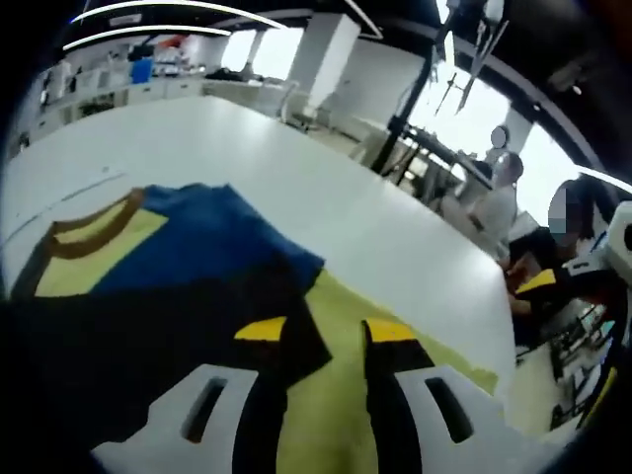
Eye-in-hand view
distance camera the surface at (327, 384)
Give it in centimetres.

10.8 cm

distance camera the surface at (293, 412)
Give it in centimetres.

8.7 cm

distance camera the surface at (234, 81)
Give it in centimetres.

180.5 cm

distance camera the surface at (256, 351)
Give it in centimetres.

7.9 cm

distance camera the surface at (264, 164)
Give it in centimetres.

30.6 cm

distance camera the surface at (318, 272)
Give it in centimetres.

16.7 cm

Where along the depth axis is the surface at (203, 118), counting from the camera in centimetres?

41.4 cm

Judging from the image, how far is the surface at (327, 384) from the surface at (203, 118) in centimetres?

58.4 cm

